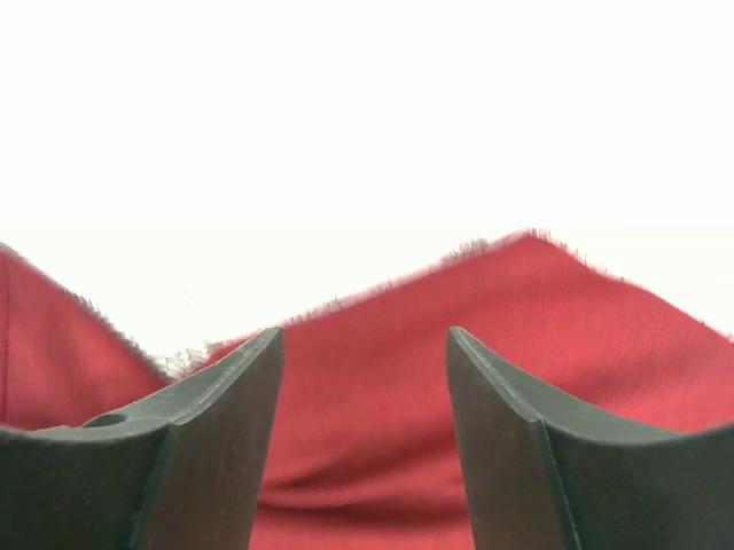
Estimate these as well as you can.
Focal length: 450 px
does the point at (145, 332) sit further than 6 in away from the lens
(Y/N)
Y
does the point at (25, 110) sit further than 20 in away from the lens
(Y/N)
N
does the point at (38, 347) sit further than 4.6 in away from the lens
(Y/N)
Y
